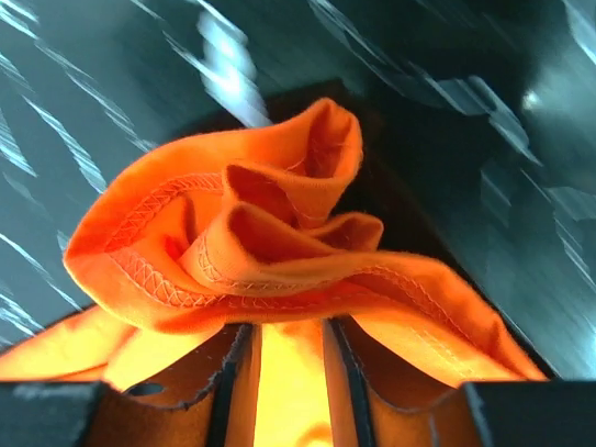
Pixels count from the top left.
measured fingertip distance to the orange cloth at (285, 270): 4.4 centimetres
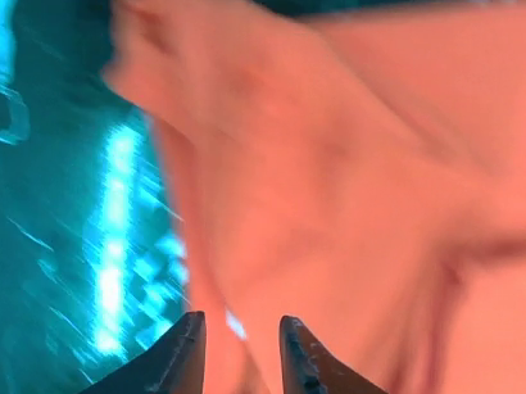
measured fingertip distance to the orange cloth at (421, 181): 12.6 centimetres
